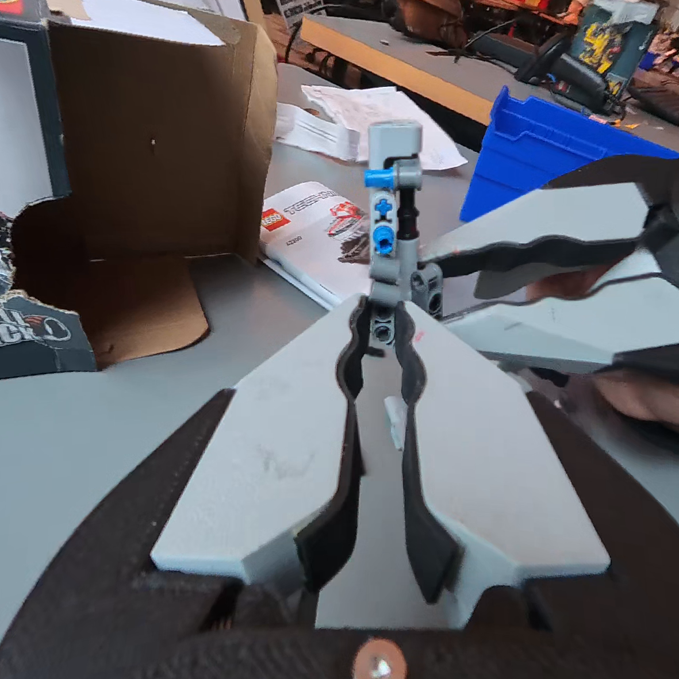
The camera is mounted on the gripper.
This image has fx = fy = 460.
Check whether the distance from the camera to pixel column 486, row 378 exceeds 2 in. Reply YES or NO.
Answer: YES.
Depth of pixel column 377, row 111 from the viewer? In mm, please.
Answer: 659 mm.
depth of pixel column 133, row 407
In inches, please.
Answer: 8.8 in.
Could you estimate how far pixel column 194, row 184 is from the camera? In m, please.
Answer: 0.285 m.
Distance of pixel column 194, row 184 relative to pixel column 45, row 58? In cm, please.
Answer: 13.6 cm.
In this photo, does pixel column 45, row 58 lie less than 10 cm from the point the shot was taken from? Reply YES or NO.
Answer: NO.
